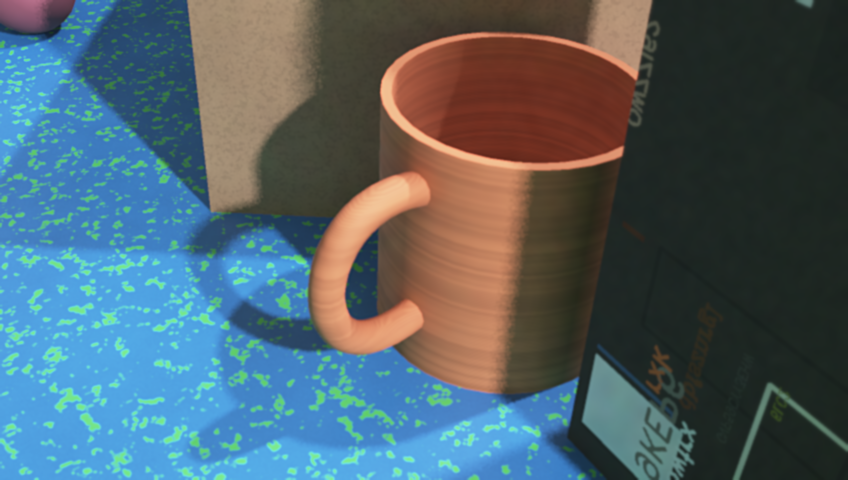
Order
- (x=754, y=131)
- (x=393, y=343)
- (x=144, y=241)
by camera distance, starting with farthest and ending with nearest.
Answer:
(x=144, y=241), (x=393, y=343), (x=754, y=131)

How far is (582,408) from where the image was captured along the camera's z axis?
26.9cm

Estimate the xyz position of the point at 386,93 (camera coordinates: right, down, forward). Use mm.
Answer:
(-10, -41, 274)

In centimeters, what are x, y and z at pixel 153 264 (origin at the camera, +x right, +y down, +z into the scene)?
(-9.3, 0.8, 33.6)

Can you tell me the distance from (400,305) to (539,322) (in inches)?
1.63

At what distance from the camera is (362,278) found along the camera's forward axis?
13.19 inches

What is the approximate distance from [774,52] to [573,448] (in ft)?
0.457

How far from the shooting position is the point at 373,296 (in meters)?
0.328

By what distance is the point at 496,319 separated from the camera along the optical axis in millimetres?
277

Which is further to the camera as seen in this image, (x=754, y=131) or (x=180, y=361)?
(x=180, y=361)

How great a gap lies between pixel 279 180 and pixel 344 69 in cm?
5.2

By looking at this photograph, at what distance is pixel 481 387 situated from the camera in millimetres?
294

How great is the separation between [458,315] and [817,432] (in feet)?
0.359

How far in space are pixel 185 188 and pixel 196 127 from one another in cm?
4.5

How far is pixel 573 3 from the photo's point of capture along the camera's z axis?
30.9 centimetres

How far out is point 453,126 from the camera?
0.321m

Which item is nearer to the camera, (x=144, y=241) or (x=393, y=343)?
(x=393, y=343)

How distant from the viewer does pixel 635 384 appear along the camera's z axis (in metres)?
0.245

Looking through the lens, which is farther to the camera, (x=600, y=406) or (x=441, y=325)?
(x=441, y=325)

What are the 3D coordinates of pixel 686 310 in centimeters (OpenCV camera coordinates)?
(5.9, 1.6, 22.0)

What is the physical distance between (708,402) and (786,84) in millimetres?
79

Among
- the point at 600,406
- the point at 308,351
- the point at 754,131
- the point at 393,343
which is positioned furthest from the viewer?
the point at 308,351

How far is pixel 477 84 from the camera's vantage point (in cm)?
31.5
